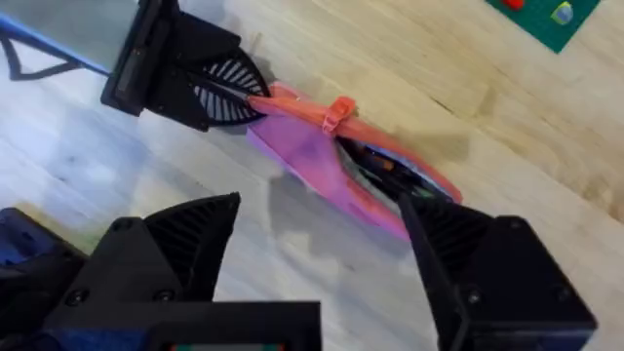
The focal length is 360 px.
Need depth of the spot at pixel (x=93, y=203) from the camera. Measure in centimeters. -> 42.4 centimeters
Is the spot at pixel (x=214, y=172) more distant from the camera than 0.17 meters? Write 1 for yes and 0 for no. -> 1
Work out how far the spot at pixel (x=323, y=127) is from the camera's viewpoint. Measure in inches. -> 11.9 inches
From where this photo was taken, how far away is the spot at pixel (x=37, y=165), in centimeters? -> 42.4 centimeters
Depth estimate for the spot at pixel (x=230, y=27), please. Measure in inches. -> 15.9 inches
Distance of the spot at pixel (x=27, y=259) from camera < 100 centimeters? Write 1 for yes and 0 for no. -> 1
